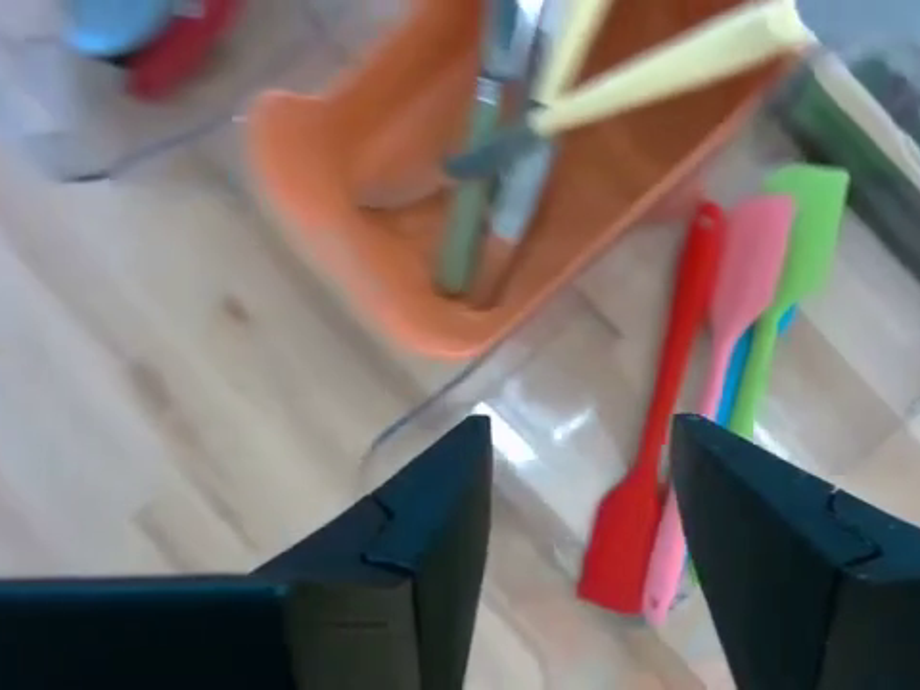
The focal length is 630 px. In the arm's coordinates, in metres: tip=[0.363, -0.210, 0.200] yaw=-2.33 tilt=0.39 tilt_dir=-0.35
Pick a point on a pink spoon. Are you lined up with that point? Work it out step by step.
Pink spoon: pixel (761, 217)
Where the gripper would land: (623, 379)
Error right in the image: about 0.064 m
Error up in the image: about 0.078 m
Image right, in the arm's axes = (cos(yaw), sin(yaw)) = (cos(-2.33), sin(-2.33)) = (-0.688, -0.725)
Image up, in the arm's axes = (-sin(yaw), cos(yaw)) = (0.725, -0.688)
Move = error right * image right + error up * image up = 0.064 * (-0.688, -0.725) + 0.078 * (0.725, -0.688) = (0.013, -0.100) m
Goal = tip + move = (0.363, -0.210) + (0.013, -0.100) = (0.376, -0.310) m
Distance to move = sqrt(0.013^2 + (-0.100)^2) = 0.101 m
Lined up (within 0.02 m)? 0.101 >= 0.02, so no
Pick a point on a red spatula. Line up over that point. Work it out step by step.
Red spatula: pixel (612, 566)
Where the gripper would land: (623, 379)
Error right in the image: about -0.004 m
Error up in the image: about -0.095 m
Image right, in the arm's axes = (cos(yaw), sin(yaw)) = (cos(-2.33), sin(-2.33)) = (-0.688, -0.725)
Image up, in the arm's axes = (-sin(yaw), cos(yaw)) = (0.725, -0.688)
Move = error right * image right + error up * image up = -0.004 * (-0.688, -0.725) + (-0.095) * (0.725, -0.688) = (-0.066, 0.068) m
Goal = tip + move = (0.363, -0.210) + (-0.066, 0.068) = (0.297, -0.142) m
Distance to move = sqrt((-0.066)^2 + 0.068^2) = 0.095 m
Already lined up (within 0.02 m)? 0.095 >= 0.02, so no
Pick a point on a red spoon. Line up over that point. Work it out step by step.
Red spoon: pixel (165, 64)
Where the gripper would land: (623, 379)
Error right in the image: about -0.231 m
Error up in the image: about 0.160 m
Image right, in the arm's axes = (cos(yaw), sin(yaw)) = (cos(-2.33), sin(-2.33)) = (-0.688, -0.725)
Image up, in the arm's axes = (-sin(yaw), cos(yaw)) = (0.725, -0.688)
Move = error right * image right + error up * image up = -0.231 * (-0.688, -0.725) + 0.160 * (0.725, -0.688) = (0.275, 0.057) m
Goal = tip + move = (0.363, -0.210) + (0.275, 0.057) = (0.638, -0.153) m
Distance to move = sqrt(0.275^2 + 0.057^2) = 0.281 m
Already lined up (within 0.02 m)? 0.281 >= 0.02, so no
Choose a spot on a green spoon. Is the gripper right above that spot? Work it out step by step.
Green spoon: pixel (813, 184)
Where the gripper would land: (623, 379)
Error right in the image: about 0.087 m
Error up in the image: about 0.092 m
Image right, in the arm's axes = (cos(yaw), sin(yaw)) = (cos(-2.33), sin(-2.33)) = (-0.688, -0.725)
Image up, in the arm's axes = (-sin(yaw), cos(yaw)) = (0.725, -0.688)
Move = error right * image right + error up * image up = 0.087 * (-0.688, -0.725) + 0.092 * (0.725, -0.688) = (0.007, -0.126) m
Goal = tip + move = (0.363, -0.210) + (0.007, -0.126) = (0.370, -0.336) m
Distance to move = sqrt(0.007^2 + (-0.126)^2) = 0.126 m
Lined up (within 0.02 m)? 0.126 >= 0.02, so no
